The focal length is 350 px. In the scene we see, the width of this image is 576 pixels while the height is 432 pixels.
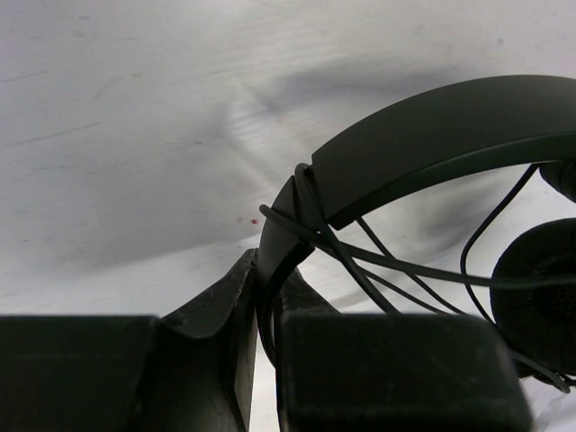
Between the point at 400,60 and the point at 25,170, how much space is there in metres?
0.14

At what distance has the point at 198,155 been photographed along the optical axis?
5.36 inches

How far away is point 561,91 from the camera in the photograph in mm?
75

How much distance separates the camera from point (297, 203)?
9.1 cm

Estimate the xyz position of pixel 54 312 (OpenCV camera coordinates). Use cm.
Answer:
(-10.2, 4.2, 15.6)

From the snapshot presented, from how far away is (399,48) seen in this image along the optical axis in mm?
136

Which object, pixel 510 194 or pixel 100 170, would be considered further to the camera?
pixel 510 194

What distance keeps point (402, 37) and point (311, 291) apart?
0.10 meters

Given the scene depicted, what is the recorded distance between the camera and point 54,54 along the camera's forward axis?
0.10 meters

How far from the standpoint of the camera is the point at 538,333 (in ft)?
0.51

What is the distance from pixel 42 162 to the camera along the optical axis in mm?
121

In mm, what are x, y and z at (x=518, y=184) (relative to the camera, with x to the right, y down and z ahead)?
(128, -19, 189)

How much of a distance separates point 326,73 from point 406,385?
12.4 centimetres

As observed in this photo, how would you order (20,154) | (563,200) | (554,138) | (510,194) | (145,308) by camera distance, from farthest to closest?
(563,200), (510,194), (145,308), (20,154), (554,138)

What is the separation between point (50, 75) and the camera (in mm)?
108

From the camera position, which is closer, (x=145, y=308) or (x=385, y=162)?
(x=385, y=162)

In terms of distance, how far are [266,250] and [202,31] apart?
0.241 ft
